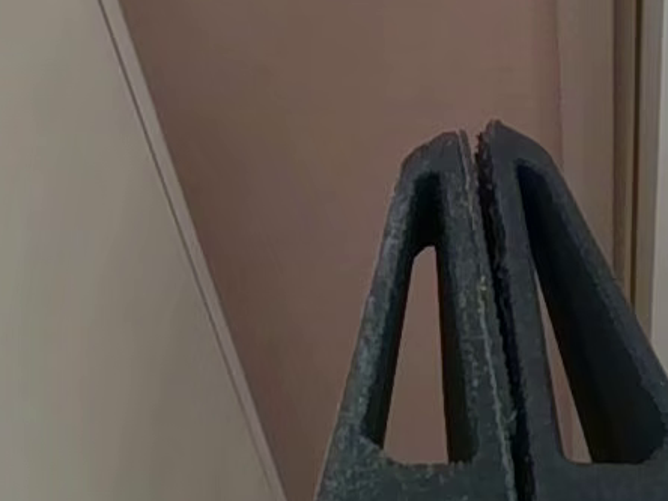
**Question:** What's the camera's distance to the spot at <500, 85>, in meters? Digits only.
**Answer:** 0.645

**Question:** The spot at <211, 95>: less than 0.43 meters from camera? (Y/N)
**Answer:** N.

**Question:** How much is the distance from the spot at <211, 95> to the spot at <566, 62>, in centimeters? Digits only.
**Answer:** 23.9

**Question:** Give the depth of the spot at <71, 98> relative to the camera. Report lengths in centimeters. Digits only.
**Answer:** 45.8

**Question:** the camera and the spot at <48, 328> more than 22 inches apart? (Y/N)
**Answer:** N.

